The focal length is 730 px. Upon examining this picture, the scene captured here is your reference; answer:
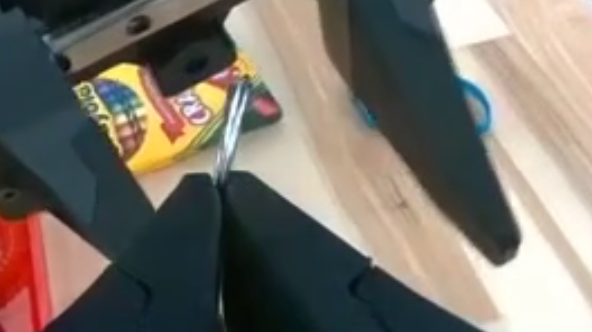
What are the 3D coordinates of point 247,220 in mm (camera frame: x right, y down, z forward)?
(-6, 7, 90)

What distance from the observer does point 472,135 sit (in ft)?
0.432

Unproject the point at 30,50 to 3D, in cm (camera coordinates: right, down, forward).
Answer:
(-4.9, -2.1, 12.8)

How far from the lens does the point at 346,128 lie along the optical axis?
369mm

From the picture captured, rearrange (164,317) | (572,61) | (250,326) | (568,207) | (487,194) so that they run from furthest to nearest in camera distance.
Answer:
(572,61) > (568,207) > (487,194) > (250,326) > (164,317)

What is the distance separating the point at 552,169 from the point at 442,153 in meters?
0.247

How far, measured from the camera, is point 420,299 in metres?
0.072

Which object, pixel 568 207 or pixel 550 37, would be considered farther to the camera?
pixel 550 37

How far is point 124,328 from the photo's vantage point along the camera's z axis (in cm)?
6.2

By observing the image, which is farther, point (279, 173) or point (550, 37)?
point (550, 37)

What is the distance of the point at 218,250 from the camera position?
0.272ft

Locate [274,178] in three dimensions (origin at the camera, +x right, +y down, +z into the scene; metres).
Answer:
(-0.011, 0.005, 0.351)

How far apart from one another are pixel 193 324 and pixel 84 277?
0.882 feet

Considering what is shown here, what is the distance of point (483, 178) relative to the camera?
12.9 centimetres

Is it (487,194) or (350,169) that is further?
(350,169)

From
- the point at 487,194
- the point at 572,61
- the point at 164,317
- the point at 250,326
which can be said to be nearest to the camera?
the point at 164,317

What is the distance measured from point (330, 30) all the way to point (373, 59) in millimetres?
23

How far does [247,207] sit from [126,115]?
274 mm

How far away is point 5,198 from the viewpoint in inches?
6.10

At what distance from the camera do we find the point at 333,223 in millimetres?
339

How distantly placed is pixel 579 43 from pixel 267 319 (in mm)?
368

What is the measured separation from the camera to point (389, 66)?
137 mm

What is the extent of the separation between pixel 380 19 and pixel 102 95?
0.819 ft
